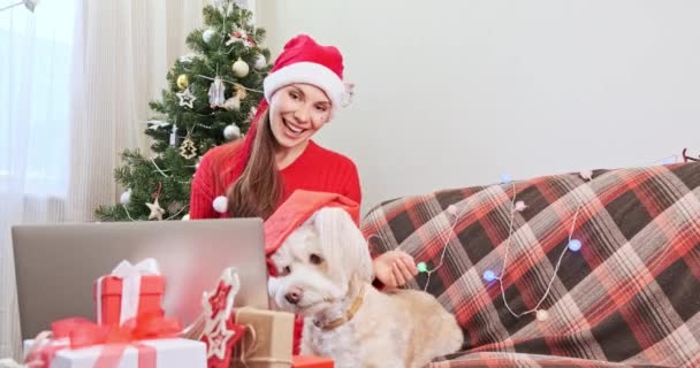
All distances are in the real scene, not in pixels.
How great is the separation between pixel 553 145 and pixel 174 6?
1.91 m

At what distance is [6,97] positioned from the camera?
2424 mm

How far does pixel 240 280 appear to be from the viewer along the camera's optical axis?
2.60 feet

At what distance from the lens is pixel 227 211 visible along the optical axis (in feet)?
4.74

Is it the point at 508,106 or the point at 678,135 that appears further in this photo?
the point at 508,106

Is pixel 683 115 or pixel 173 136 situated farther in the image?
pixel 173 136

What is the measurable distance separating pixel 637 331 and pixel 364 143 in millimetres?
1627

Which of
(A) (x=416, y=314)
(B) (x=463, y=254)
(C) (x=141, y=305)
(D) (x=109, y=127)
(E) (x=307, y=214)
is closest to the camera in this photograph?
(C) (x=141, y=305)

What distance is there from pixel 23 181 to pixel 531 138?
6.21 ft

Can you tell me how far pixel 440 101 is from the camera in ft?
8.50

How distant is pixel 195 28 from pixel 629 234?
90.2 inches

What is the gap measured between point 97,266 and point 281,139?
2.76 ft

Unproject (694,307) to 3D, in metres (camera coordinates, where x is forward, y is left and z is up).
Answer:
(1.44, -0.77, -0.28)

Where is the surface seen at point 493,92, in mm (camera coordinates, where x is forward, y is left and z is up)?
(2400, -533, 341)

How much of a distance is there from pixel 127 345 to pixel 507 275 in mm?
1243

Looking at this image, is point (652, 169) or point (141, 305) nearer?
point (141, 305)

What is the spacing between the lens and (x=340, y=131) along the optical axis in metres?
3.03

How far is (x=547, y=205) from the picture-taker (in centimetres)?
174

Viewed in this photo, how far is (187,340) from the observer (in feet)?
2.24

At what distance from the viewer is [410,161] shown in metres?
2.70

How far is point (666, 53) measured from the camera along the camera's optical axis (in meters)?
2.00

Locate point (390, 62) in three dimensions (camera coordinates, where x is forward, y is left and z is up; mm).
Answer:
(2807, -178, 529)

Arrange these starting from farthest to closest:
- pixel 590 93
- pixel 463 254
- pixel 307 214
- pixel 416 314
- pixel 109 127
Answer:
pixel 109 127 → pixel 590 93 → pixel 463 254 → pixel 416 314 → pixel 307 214
